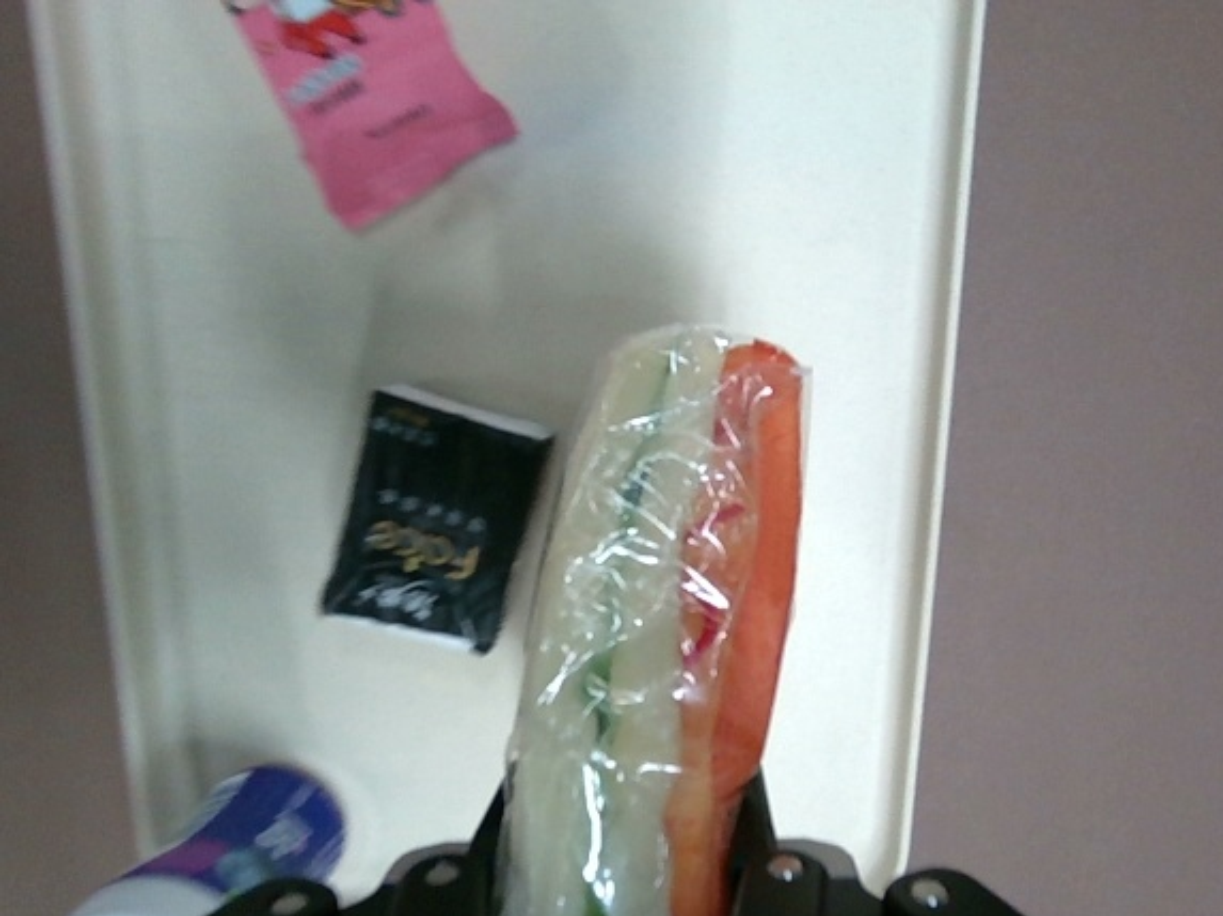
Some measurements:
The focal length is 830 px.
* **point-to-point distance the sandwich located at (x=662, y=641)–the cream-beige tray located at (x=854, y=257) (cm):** 17.1
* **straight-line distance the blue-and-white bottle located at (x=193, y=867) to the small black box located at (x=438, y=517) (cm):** 11.8
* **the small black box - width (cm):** 5.1
